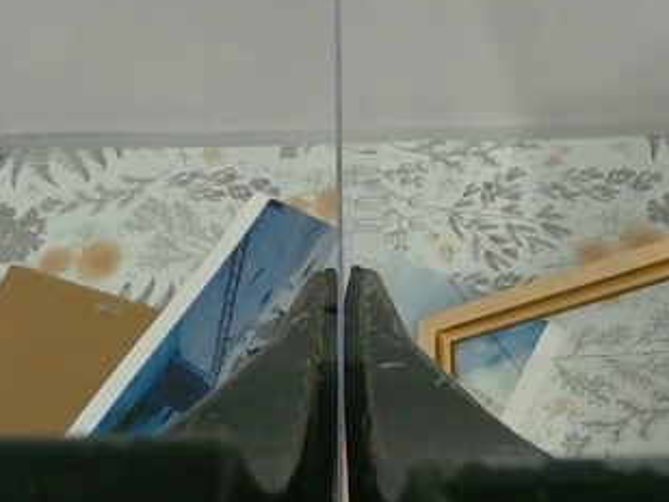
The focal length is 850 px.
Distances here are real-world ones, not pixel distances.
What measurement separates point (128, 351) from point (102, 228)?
0.130 metres

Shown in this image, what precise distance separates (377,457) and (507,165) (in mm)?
695

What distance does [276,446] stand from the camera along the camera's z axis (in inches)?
3.07

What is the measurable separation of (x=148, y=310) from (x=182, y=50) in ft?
0.737

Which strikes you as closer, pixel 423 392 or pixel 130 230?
pixel 423 392

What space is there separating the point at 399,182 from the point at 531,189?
0.115 metres

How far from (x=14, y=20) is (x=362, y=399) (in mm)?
715

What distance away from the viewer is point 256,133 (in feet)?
2.653

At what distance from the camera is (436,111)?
0.769 metres

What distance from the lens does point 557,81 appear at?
0.722 meters

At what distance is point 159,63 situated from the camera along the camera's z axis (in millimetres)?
746

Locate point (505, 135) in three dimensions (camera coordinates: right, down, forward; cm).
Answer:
(15.6, -10.6, 76.4)

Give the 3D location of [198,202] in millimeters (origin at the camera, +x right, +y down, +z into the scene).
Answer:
(-123, -45, 772)

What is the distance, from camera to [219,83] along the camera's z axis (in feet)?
2.500

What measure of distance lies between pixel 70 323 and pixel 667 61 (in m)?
0.547

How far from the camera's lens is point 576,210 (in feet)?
2.340

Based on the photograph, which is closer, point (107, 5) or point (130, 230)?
point (107, 5)

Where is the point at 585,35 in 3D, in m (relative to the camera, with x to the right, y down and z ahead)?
(0.205, -0.176, 0.674)

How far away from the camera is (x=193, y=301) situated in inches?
28.30

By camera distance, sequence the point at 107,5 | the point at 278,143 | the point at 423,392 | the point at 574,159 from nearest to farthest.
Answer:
the point at 423,392 < the point at 107,5 < the point at 574,159 < the point at 278,143

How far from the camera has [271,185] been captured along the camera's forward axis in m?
0.771

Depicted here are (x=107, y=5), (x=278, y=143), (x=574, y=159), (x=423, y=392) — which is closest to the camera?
(x=423, y=392)

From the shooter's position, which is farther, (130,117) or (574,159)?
(130,117)
